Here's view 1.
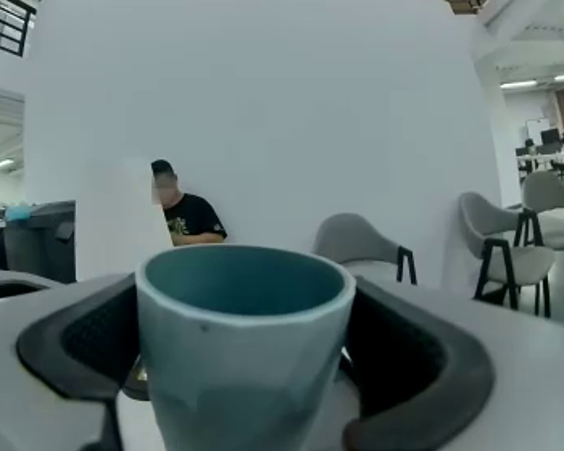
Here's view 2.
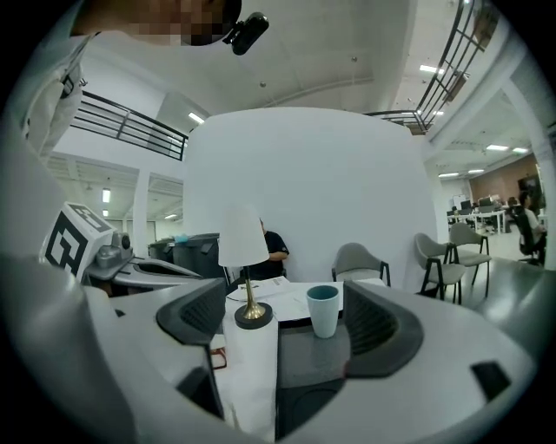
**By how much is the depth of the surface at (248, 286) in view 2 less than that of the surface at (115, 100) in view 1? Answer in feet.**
3.4 feet

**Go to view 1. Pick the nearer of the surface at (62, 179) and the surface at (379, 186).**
the surface at (379, 186)

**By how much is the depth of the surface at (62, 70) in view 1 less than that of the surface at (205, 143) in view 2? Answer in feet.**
3.0 feet

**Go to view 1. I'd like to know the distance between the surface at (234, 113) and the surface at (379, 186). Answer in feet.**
3.2 feet

